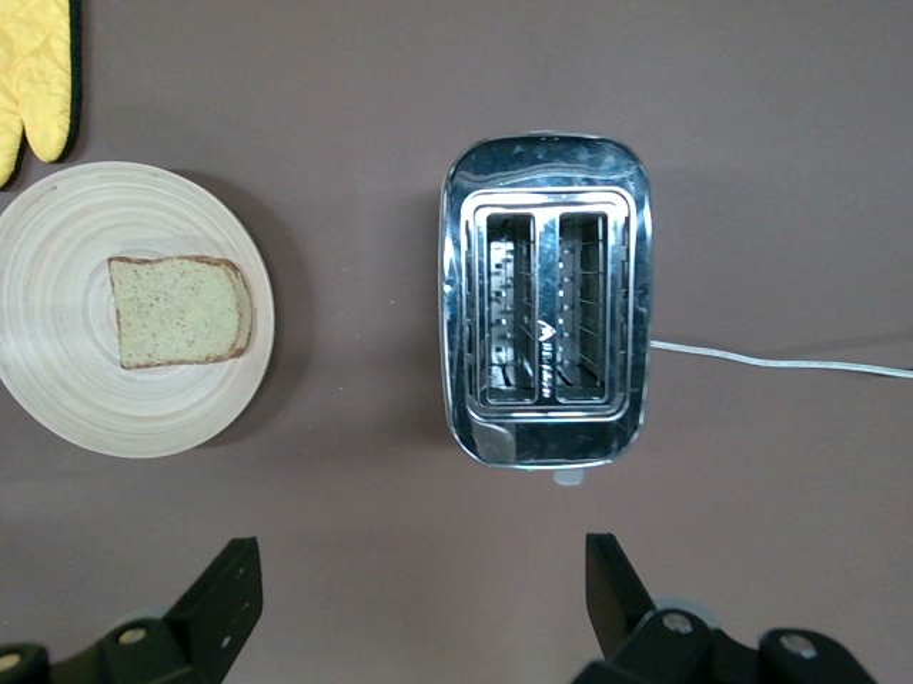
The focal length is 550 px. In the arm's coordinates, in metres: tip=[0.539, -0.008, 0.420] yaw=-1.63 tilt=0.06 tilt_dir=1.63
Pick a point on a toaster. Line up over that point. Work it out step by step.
Toaster: pixel (544, 252)
Where the gripper would land: (460, 381)
Error right in the image: about 0.062 m
Error up in the image: about 0.095 m
Image right, in the arm's axes = (cos(yaw), sin(yaw)) = (cos(-1.63), sin(-1.63)) = (-0.059, -0.998)
Image up, in the arm's axes = (-sin(yaw), cos(yaw)) = (0.998, -0.059)
Move = error right * image right + error up * image up = 0.062 * (-0.059, -0.998) + 0.095 * (0.998, -0.059) = (0.091, -0.067) m
New position = tip + move = (0.539, -0.008) + (0.091, -0.067) = (0.630, -0.075) m
Distance to move = sqrt(0.091^2 + (-0.067)^2) = 0.113 m
Lined up before moving (within 0.02 m)? 0.113 >= 0.02, so no
